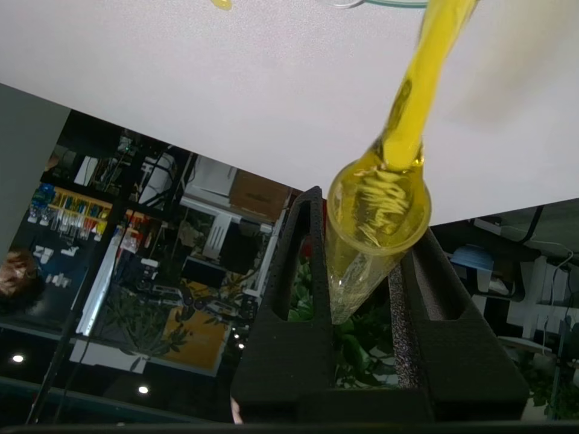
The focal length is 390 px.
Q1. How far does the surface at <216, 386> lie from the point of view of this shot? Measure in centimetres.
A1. 364.1 cm

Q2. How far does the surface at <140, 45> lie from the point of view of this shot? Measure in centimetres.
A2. 25.8 cm

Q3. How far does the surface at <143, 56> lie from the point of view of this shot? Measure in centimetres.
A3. 27.3 cm

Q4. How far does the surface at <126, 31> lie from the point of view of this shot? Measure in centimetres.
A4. 24.6 cm

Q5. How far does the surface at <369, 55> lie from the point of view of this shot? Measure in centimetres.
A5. 18.8 cm

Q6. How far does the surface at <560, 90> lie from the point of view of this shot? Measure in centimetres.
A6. 16.4 cm

